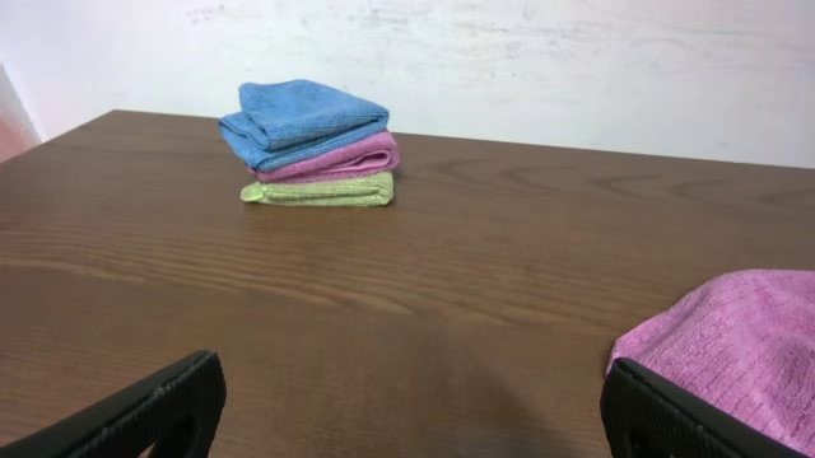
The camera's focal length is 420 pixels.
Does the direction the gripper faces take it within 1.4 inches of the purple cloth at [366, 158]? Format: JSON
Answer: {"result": false}
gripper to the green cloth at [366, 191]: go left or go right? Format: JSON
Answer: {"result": "left"}
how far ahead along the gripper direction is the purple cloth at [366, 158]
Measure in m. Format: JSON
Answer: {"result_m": 0.366}
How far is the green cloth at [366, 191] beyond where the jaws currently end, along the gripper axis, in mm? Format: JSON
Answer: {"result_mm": 335}
